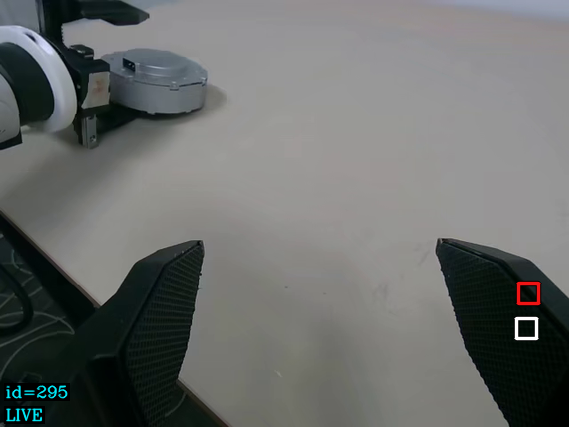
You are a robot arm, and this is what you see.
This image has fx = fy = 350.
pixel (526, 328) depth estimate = 7 centimetres
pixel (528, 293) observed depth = 7 centimetres
